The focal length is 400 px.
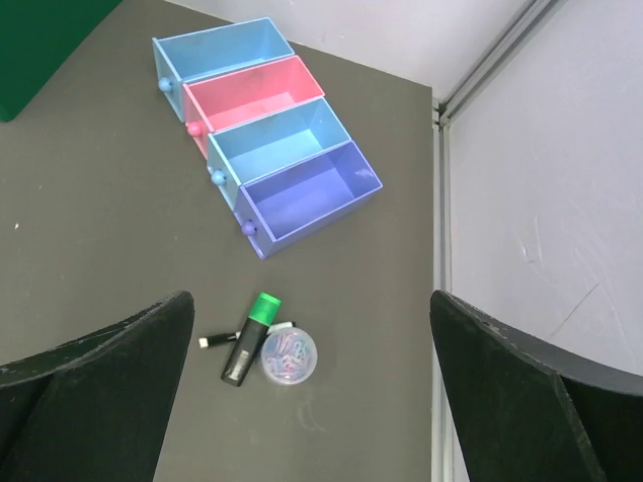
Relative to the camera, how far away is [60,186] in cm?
46.2

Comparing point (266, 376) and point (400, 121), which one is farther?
point (400, 121)

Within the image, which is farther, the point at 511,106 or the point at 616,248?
the point at 511,106

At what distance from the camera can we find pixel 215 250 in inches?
19.18

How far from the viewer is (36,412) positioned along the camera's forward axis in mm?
65

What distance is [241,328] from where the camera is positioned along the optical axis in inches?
18.23

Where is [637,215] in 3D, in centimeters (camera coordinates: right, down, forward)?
(29.0, -2.4, 36.1)

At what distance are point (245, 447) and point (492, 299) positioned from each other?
13.79 inches

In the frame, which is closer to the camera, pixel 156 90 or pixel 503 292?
pixel 503 292

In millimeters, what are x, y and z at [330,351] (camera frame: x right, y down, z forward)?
(11, 136, 484)

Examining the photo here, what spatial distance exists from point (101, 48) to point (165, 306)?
0.572 meters

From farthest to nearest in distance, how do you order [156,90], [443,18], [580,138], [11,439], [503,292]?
[443,18] > [156,90] > [503,292] > [580,138] > [11,439]

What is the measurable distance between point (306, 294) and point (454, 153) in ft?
1.253

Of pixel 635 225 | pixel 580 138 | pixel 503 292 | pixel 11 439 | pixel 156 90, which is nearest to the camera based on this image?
pixel 11 439

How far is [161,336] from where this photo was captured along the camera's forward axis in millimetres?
117

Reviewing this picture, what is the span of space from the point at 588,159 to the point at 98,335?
0.487 m

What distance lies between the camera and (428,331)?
53.3 centimetres

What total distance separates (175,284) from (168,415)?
1.173ft

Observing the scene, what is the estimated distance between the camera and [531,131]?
1.706 feet

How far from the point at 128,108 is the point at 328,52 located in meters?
0.333

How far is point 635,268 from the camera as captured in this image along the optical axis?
35.1 cm

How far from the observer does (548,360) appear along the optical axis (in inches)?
3.28

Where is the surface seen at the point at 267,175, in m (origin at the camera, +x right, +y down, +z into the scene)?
(-0.063, -0.076, 0.462)
